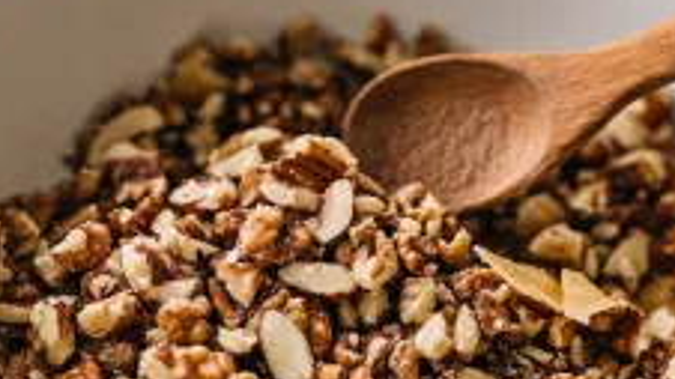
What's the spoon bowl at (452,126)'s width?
To grasp the spoon bowl at (452,126), the gripper must open about 1.6 in.

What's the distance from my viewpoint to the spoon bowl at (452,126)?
Seen from the camera, the spoon bowl at (452,126) lies at a depth of 27.1 in.

